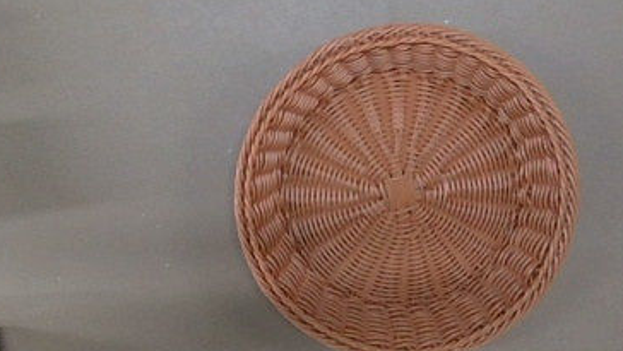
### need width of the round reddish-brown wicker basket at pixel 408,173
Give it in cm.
29.0 cm

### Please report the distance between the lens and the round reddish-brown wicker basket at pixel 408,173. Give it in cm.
60.5 cm

